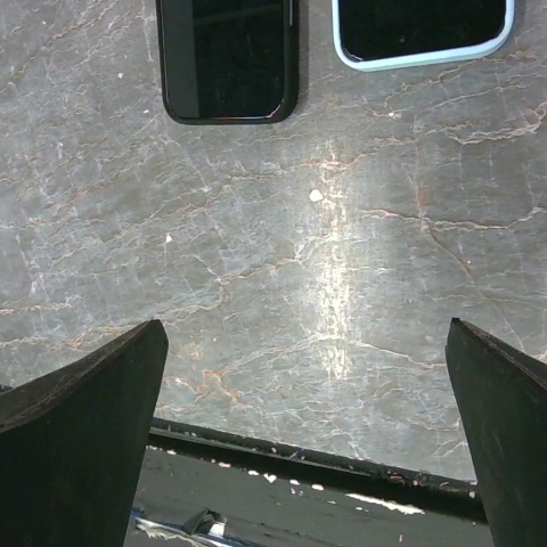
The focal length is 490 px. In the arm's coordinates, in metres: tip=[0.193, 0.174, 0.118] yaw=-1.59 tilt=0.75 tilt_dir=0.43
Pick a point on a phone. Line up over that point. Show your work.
Phone: pixel (227, 39)
Going straight down, the gripper lands at: (389, 264)
Error right in the image: about -0.080 m
Error up in the image: about 0.110 m
Image right, in the arm's axes = (cos(yaw), sin(yaw)) = (cos(-1.59), sin(-1.59)) = (-0.019, -1.000)
Image up, in the arm's axes = (-sin(yaw), cos(yaw)) = (1.000, -0.019)
Move = error right * image right + error up * image up = -0.080 * (-0.019, -1.000) + 0.110 * (1.000, -0.019) = (0.112, 0.078) m
Goal = tip + move = (0.193, 0.174) + (0.112, 0.078) = (0.305, 0.252) m
Distance to move = sqrt(0.112^2 + 0.078^2) = 0.136 m
Lined up before the move (within 0.02 m)? 0.136 >= 0.02, so no
